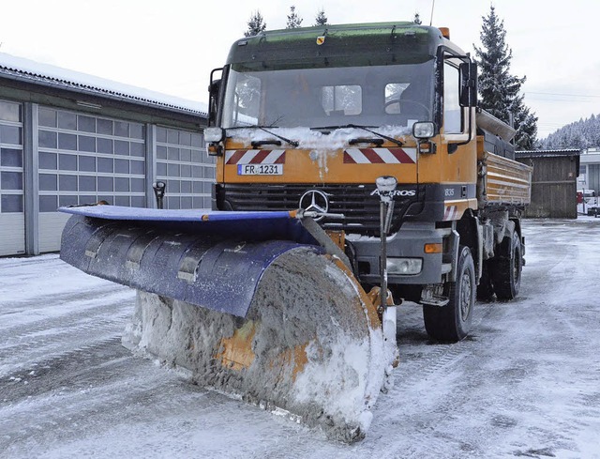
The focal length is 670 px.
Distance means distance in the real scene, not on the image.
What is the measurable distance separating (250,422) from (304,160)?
7.39 feet

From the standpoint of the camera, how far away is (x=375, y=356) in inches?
143

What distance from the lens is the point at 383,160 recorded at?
5.15m

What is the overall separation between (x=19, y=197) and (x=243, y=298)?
11465mm

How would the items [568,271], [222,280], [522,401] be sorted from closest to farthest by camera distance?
[222,280] → [522,401] → [568,271]

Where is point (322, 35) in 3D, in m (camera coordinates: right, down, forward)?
(0.19, -1.64, 5.66)

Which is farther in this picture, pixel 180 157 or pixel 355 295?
pixel 180 157

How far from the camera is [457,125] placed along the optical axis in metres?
5.49

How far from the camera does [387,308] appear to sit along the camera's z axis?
159 inches

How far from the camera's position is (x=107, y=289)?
9398mm

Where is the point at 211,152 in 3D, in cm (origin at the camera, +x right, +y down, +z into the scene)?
(-78, -68, 589)

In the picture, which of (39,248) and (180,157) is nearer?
(39,248)

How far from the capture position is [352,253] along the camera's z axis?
5133mm

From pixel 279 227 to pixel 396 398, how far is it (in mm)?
1477

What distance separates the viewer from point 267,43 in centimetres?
584

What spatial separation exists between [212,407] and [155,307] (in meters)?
1.32

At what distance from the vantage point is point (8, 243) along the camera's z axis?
1327cm

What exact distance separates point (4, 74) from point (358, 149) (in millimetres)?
9291

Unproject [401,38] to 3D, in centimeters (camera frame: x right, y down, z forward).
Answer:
(82, -153, 539)

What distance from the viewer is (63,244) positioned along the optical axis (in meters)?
4.99

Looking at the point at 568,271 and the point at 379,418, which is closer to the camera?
the point at 379,418

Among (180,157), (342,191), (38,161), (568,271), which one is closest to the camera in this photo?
(342,191)

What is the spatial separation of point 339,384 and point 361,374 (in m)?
0.16
